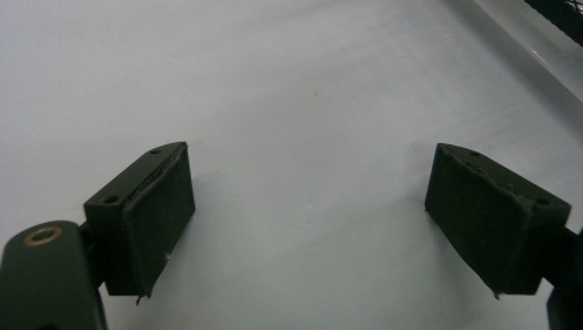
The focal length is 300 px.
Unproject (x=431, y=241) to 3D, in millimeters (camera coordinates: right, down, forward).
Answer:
(50, 27, 107)

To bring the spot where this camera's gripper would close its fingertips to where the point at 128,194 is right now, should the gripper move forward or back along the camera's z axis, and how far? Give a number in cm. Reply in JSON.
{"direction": "back", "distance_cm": 4.0}

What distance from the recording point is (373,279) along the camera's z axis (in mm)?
119

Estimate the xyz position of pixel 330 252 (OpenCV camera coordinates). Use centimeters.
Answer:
(1.6, 3.6, 12.3)

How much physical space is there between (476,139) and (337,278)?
95 mm

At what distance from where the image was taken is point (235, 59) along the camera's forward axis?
0.530 ft

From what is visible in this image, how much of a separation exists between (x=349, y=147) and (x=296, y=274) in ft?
0.20

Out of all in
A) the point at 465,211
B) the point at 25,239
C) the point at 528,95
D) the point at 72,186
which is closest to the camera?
the point at 25,239

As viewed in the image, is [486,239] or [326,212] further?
[326,212]

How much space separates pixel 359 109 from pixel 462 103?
5.3 centimetres

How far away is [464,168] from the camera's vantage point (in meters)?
0.09

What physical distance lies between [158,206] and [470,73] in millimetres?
165

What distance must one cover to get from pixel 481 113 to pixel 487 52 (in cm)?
4.3

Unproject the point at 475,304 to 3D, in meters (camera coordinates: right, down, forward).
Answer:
(0.064, 0.049, 0.104)

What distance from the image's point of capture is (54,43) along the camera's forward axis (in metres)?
0.17

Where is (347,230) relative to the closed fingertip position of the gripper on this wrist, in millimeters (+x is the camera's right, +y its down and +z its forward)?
(14, 26, 15)

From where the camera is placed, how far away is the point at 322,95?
0.15 metres

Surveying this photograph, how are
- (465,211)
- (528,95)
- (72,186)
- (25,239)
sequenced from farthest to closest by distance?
(528,95) → (72,186) → (465,211) → (25,239)

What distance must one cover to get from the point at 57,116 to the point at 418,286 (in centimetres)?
18.5

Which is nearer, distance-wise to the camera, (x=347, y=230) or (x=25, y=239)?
(x=25, y=239)

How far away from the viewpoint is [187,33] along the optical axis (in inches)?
6.64

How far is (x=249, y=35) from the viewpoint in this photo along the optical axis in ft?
0.55

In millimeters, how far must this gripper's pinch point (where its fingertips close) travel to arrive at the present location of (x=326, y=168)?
27

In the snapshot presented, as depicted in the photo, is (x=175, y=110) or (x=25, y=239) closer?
(x=25, y=239)

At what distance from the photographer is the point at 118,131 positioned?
0.473 feet

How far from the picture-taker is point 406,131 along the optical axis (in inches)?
5.71

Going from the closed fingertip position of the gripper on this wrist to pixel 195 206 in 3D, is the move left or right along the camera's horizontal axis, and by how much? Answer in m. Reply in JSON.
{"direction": "left", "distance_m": 0.046}
